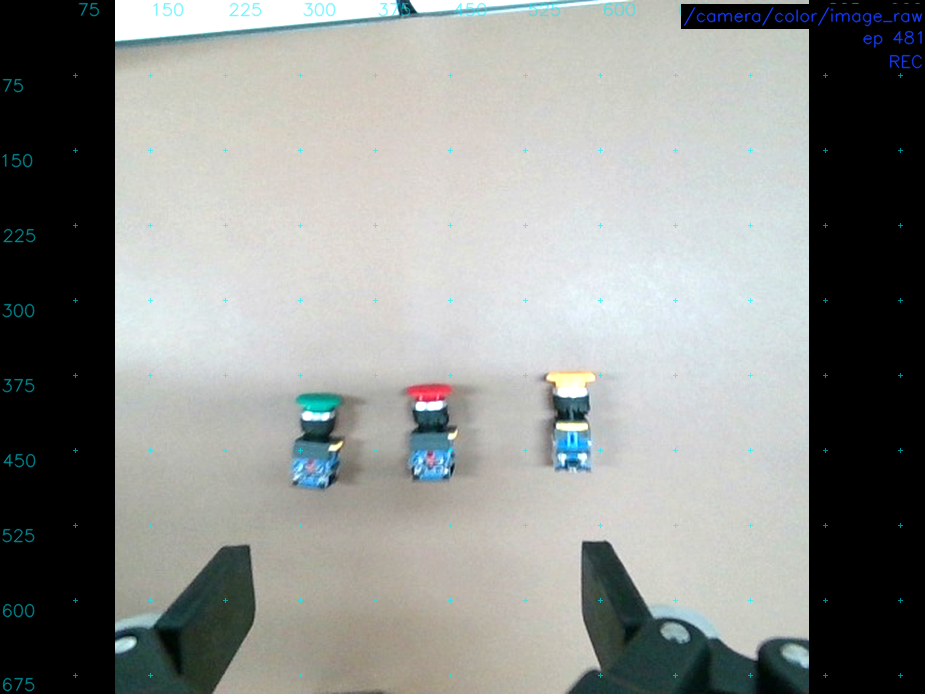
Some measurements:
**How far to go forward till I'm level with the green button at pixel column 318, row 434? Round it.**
31 cm

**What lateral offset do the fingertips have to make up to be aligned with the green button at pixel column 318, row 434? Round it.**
Left by 10 cm

